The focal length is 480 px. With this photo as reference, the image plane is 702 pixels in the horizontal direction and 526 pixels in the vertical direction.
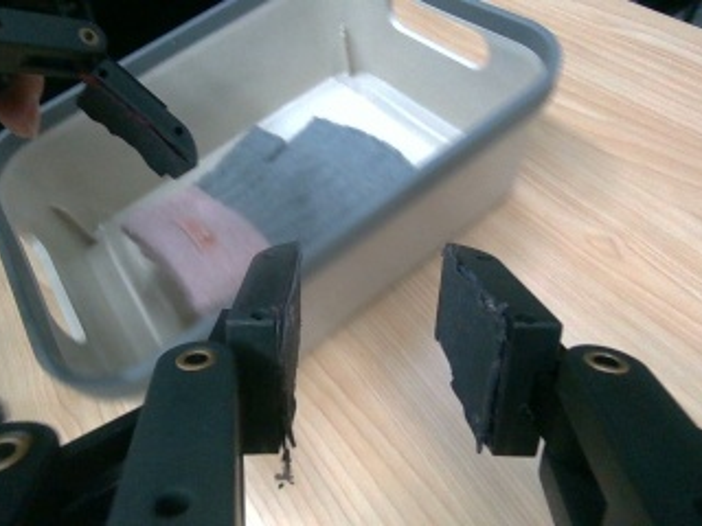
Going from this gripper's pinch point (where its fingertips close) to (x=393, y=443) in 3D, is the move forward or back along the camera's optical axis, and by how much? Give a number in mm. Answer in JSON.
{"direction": "forward", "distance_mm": 112}

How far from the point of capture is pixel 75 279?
25.9 cm

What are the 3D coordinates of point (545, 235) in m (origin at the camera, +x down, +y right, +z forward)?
(-0.015, 0.109, 0.275)

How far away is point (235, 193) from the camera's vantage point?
11.20 inches

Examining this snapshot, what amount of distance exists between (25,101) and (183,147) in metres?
0.049

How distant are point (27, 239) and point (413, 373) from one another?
218mm

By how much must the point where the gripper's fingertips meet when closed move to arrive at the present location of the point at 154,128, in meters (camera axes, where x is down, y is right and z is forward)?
(-0.051, -0.067, 0.040)

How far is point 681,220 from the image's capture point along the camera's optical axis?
269 mm

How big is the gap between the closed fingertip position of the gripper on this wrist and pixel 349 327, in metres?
0.150

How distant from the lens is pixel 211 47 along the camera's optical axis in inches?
11.84

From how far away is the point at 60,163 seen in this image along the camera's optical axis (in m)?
0.280

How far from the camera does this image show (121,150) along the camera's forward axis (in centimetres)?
30.1

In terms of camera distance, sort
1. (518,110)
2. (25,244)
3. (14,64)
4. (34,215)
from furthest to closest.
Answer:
(34,215) > (25,244) > (518,110) > (14,64)

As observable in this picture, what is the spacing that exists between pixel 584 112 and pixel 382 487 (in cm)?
26.5

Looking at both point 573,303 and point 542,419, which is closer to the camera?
point 542,419

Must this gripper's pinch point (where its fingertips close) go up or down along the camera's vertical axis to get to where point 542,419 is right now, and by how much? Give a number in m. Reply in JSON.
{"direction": "down", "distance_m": 0.017}

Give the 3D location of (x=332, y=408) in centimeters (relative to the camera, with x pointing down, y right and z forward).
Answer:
(7.3, -1.0, 23.8)

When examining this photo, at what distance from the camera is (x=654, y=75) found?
1.085ft

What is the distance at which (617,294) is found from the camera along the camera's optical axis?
0.250 meters

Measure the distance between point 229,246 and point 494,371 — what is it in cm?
19.1

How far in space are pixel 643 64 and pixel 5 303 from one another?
462 millimetres

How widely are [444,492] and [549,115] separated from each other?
0.246 metres

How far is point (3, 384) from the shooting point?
0.887 feet

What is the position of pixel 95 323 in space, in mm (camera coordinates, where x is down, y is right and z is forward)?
(31, -133, 240)

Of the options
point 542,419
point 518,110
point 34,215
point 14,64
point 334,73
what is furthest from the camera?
point 334,73

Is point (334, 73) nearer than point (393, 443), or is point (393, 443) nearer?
point (393, 443)
